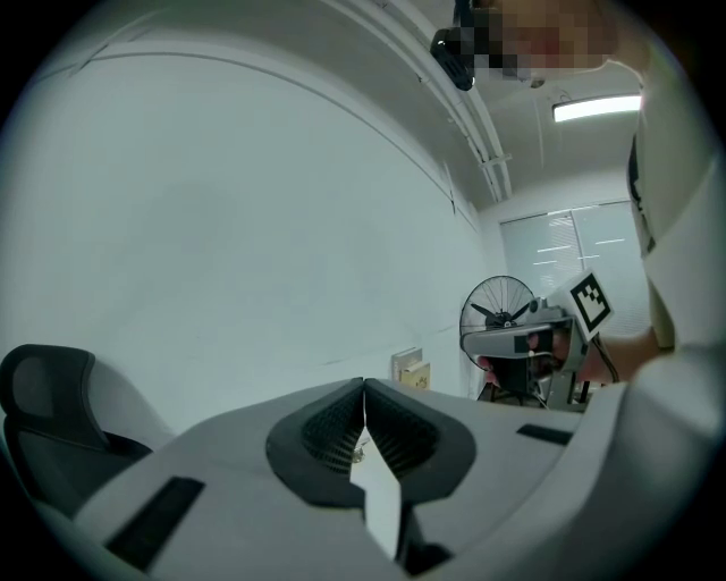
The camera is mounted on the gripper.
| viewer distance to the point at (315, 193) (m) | 0.488 |
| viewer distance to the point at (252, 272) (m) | 0.361 |
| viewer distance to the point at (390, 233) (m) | 0.716 |
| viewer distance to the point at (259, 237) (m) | 0.375 |
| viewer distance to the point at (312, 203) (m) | 0.479 |
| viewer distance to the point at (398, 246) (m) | 0.745 |
